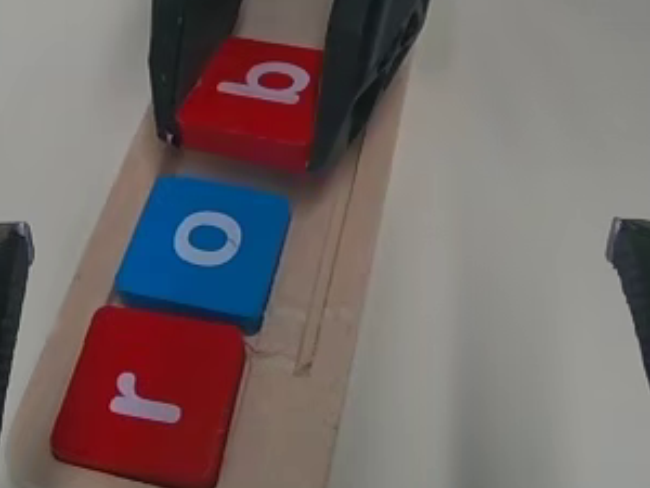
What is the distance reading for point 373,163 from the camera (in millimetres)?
194

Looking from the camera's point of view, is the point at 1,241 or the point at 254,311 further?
the point at 254,311

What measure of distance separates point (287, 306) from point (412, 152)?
1.91 inches

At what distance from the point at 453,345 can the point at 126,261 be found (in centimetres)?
6.8

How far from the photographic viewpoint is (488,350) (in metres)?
0.176

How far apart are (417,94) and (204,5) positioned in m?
0.055

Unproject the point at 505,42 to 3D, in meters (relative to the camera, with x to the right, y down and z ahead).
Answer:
(0.045, -0.051, 0.215)

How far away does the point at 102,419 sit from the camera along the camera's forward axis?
0.156 m

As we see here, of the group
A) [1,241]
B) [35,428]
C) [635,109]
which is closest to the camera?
[1,241]

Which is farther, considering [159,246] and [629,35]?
[629,35]

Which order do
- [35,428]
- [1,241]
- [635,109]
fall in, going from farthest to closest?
[635,109]
[35,428]
[1,241]

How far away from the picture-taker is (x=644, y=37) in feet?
0.723

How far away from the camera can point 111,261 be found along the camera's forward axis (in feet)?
0.596

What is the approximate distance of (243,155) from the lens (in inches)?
7.22

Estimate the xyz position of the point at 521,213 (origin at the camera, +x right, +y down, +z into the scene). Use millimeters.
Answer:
(43, -7, 191)

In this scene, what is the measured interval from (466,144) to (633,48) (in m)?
0.056

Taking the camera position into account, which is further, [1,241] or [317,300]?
[317,300]

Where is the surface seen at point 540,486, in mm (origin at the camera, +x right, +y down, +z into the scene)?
(39, 44, 164)

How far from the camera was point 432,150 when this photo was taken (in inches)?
7.76

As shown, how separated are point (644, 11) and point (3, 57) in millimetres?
169

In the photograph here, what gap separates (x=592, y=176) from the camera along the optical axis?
197 millimetres

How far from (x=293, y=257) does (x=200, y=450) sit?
0.150 ft

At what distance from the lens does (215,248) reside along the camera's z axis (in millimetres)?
172
